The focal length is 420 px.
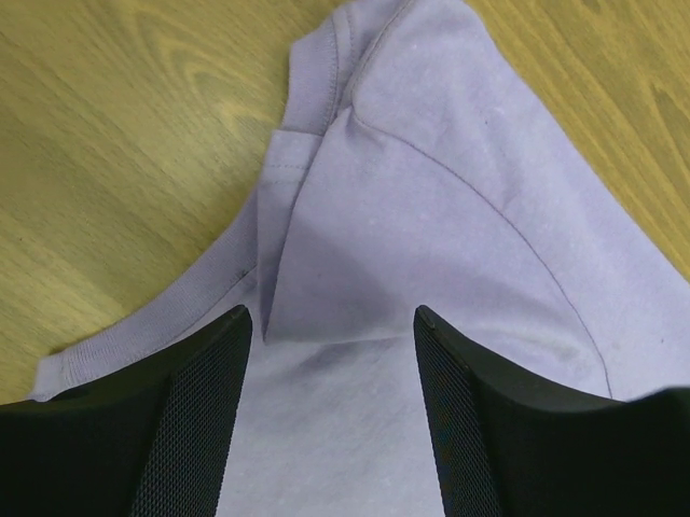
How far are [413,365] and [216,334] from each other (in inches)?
4.49

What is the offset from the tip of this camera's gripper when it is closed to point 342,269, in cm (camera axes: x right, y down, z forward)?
(0.4, -1.6, 3.1)

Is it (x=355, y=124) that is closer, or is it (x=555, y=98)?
(x=355, y=124)

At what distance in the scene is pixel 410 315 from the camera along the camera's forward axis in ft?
0.628

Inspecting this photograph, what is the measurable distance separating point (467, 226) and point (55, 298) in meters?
0.175

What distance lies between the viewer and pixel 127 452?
0.224 ft

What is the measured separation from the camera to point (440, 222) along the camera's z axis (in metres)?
0.191

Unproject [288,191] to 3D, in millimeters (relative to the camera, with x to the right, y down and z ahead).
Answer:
(-24, -30, 173)

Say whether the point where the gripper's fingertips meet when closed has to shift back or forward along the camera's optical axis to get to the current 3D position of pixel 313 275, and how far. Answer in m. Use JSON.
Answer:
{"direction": "forward", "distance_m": 0.029}

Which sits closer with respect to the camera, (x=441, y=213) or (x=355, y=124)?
(x=355, y=124)

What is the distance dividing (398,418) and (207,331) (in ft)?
0.398

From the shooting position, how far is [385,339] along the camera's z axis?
197mm

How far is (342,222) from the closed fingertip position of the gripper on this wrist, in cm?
4.7

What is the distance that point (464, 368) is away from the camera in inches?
3.51

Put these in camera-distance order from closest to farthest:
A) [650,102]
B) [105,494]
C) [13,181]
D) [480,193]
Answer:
[105,494], [13,181], [480,193], [650,102]

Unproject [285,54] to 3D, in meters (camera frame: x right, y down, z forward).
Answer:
(-0.026, -0.086, 0.173)

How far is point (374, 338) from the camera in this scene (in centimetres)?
19.1

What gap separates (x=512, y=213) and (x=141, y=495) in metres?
0.181

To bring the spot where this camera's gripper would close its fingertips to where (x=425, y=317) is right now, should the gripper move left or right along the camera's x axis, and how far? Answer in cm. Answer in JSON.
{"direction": "right", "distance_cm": 3.1}

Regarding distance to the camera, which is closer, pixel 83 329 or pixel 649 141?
pixel 83 329

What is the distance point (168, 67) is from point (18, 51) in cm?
5.0

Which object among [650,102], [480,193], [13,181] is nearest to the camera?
[13,181]

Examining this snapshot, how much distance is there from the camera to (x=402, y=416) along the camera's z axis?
205mm

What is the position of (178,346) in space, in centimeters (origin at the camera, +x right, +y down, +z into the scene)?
(-4.2, 2.1, 10.5)

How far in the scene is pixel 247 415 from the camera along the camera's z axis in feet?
0.613

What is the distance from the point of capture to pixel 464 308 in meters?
0.200
